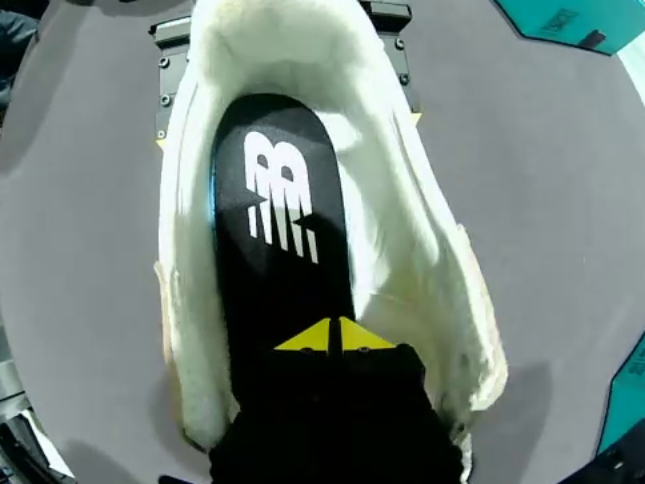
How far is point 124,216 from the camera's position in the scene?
15.3 centimetres

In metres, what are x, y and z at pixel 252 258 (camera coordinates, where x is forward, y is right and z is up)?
(0.114, -0.029, -0.007)

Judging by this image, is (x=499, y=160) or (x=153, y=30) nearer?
(x=153, y=30)

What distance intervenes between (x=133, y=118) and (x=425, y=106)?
20.9 centimetres

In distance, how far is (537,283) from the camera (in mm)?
161

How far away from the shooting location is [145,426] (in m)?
0.142

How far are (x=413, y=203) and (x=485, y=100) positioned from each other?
163mm

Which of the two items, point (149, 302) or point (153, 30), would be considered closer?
point (153, 30)

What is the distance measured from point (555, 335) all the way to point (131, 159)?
1.119 ft

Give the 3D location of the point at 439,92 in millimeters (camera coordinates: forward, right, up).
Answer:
(168, 83, 105)

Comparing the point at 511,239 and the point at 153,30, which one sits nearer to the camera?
the point at 153,30

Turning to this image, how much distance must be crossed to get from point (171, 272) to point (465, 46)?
0.258 meters

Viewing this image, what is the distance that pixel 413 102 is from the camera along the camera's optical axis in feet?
0.387

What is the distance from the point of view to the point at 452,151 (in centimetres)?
16.5

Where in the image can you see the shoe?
(436, 284)

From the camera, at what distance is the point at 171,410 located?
145 mm

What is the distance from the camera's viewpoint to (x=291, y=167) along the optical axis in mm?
117

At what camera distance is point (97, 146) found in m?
0.155

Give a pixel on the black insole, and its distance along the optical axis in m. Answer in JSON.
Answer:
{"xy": [281, 231], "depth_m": 0.117}
